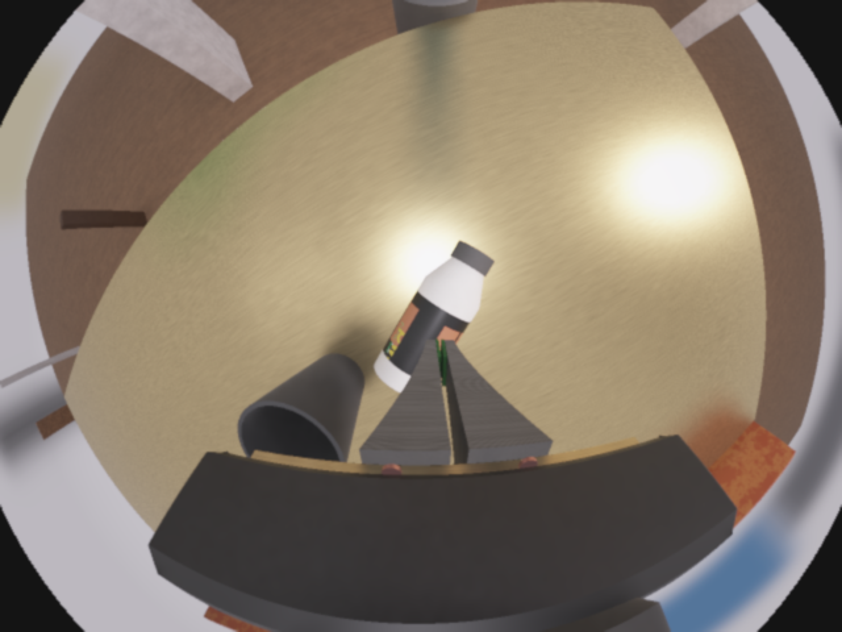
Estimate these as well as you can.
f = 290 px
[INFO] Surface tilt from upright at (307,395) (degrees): 6
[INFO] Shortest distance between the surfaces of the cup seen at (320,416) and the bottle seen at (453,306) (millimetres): 20
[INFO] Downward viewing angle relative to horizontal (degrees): 77
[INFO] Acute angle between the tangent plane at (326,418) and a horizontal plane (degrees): 85
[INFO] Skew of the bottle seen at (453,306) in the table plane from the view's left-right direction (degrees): 60
